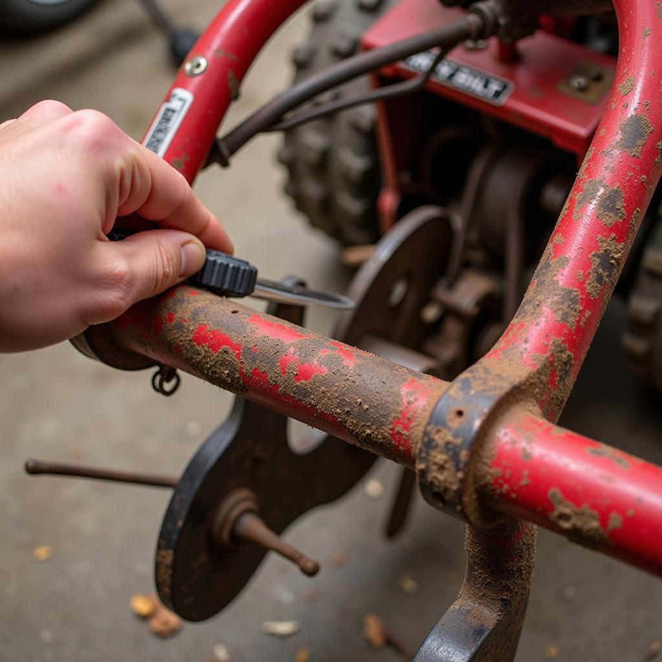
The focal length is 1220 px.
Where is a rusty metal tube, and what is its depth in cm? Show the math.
Position in the image: (282, 367)
Endpoints: (128, 311), (425, 420)
Size in the image = √((425 - 128)² + (420 - 311)²) = 316 px
Physical size ≈ 15.7 cm
Distance from the camera = focal length · physical size / size in the image = 1220 · 15.7 / 316 = 60.6 cm
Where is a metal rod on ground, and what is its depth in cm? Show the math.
Position in the image: (98, 474)
Endpoints: (25, 465), (176, 483)
Size in the image = √((176 - 25)² + (483 - 465)²) = 152 px
Physical size ≈ 10.0 cm
Distance from the camera = focal length · physical size / size in the image = 1220 · 10.0 / 152 = 80.3 cm
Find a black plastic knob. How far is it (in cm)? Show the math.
Position in the image: (214, 270)
Endpoints: (108, 233), (253, 284)
Size in the image = √((253 - 108)² + (284 - 233)²) = 154 px
Physical size ≈ 8.4 cm
Distance from the camera = focal length · physical size / size in the image = 1220 · 8.4 / 154 = 66.5 cm
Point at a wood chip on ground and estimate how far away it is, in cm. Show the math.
Position in the image: (280, 628)
Endpoints: (260, 628), (300, 628)
Size in the image = 300 - 260 = 40 px
Physical size ≈ 3.1 cm
Distance from the camera = focal length · physical size / size in the image = 1220 · 3.1 / 40 = 94.5 cm
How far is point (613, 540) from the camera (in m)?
0.54
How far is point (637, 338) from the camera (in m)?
0.90
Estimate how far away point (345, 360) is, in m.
0.60
